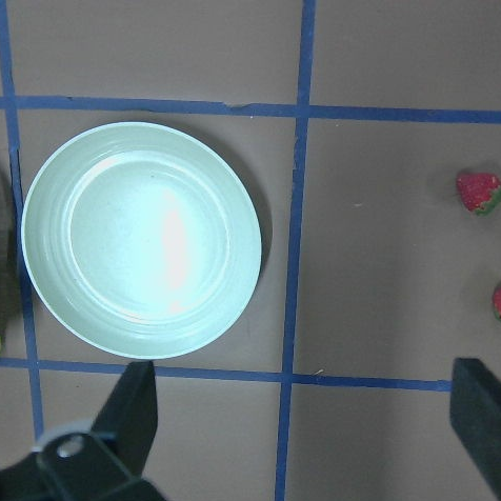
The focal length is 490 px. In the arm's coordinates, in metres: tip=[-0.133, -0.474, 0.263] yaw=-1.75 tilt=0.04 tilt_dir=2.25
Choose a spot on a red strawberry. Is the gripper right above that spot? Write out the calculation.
Red strawberry: pixel (482, 189)
Spot straight below the gripper: (297, 223)
Error right in the image: about 0.139 m
Error up in the image: about 0.029 m
Image right, in the arm's axes = (cos(yaw), sin(yaw)) = (cos(-1.75), sin(-1.75)) = (-0.178, -0.984)
Image up, in the arm's axes = (-sin(yaw), cos(yaw)) = (0.984, -0.178)
Move = error right * image right + error up * image up = 0.139 * (-0.178, -0.984) + 0.029 * (0.984, -0.178) = (0.004, -0.142) m
Goal = tip + move = (-0.133, -0.474) + (0.004, -0.142) = (-0.129, -0.616) m
Distance to move = sqrt(0.004^2 + (-0.142)^2) = 0.142 m
Lined up (within 0.02 m)? 0.142 >= 0.02, so no
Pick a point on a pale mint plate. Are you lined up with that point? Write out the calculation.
Pale mint plate: pixel (140, 236)
Spot straight below the gripper: (297, 223)
Error right in the image: about -0.132 m
Error up in the image: about -0.009 m
Image right, in the arm's axes = (cos(yaw), sin(yaw)) = (cos(-1.75), sin(-1.75)) = (-0.178, -0.984)
Image up, in the arm's axes = (-sin(yaw), cos(yaw)) = (0.984, -0.178)
Move = error right * image right + error up * image up = -0.132 * (-0.178, -0.984) + (-0.009) * (0.984, -0.178) = (0.015, 0.131) m
Goal = tip + move = (-0.133, -0.474) + (0.015, 0.131) = (-0.118, -0.343) m
Distance to move = sqrt(0.015^2 + 0.131^2) = 0.132 m
Lined up (within 0.02 m)? 0.132 >= 0.02, so no
